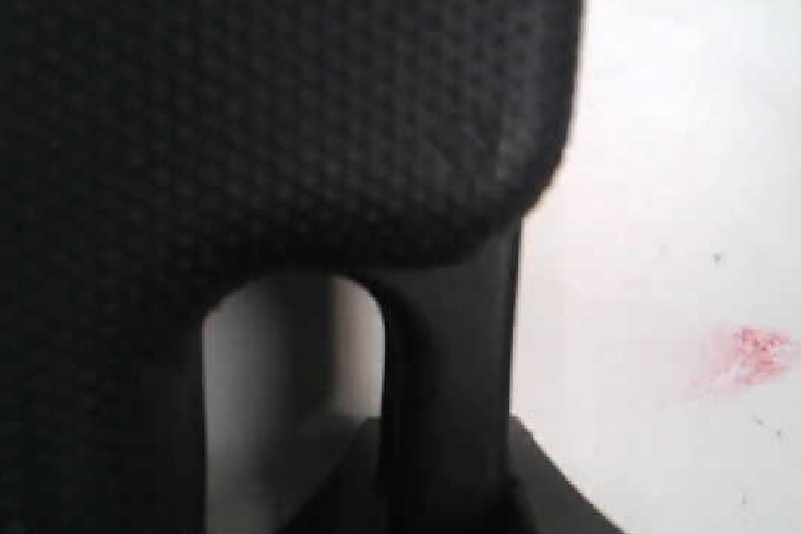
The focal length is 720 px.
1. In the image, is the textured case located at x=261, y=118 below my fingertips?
No.
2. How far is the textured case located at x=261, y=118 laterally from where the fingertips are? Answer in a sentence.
The sideways correction needed to align the end effector with the textured case located at x=261, y=118 is 16 millimetres left.
